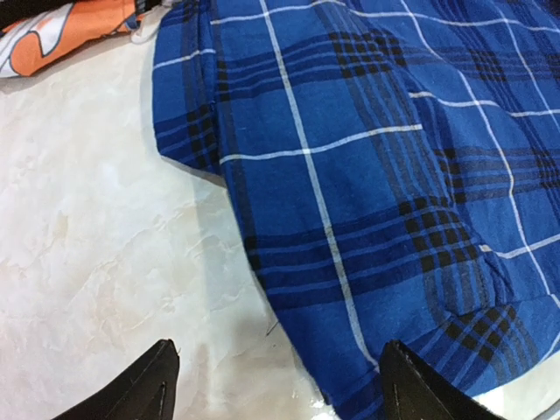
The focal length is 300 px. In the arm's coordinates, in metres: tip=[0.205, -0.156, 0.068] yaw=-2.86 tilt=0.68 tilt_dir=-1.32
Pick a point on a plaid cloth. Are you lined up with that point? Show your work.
Plaid cloth: at (380, 135)
Spot straight below the gripper: (275, 328)
Offset right in the picture ≈ 0.057 m
Offset up in the picture ≈ 0.105 m
Picture right, in the arm's axes = (cos(yaw), sin(yaw)) = (cos(-2.86), sin(-2.86)) = (-0.961, -0.278)
Picture up, in the arm's axes = (-sin(yaw), cos(yaw)) = (0.278, -0.961)
Move = offset right * picture right + offset up * picture up = 0.057 * (-0.961, -0.278) + 0.105 * (0.278, -0.961) = (-0.026, -0.117) m
New position = tip + move = (0.205, -0.156) + (-0.026, -0.117) = (0.179, -0.273) m
Length of the move = sqrt((-0.026)^2 + (-0.117)^2) = 0.120 m
Lined up (within 0.02 m)? 0.120 >= 0.02, so no
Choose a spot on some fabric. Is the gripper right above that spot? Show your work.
Fabric: at (39, 43)
Spot straight below the gripper: (275, 328)
Offset right in the picture ≈ -0.203 m
Offset up in the picture ≈ 0.202 m
Picture right, in the arm's axes = (cos(yaw), sin(yaw)) = (cos(-2.86), sin(-2.86)) = (-0.961, -0.278)
Picture up, in the arm's axes = (-sin(yaw), cos(yaw)) = (0.278, -0.961)
Move = offset right * picture right + offset up * picture up = -0.203 * (-0.961, -0.278) + 0.202 * (0.278, -0.961) = (0.251, -0.138) m
New position = tip + move = (0.205, -0.156) + (0.251, -0.138) = (0.456, -0.294) m
Length of the move = sqrt(0.251^2 + (-0.138)^2) = 0.286 m
Lined up (within 0.02 m)? 0.286 >= 0.02, so no
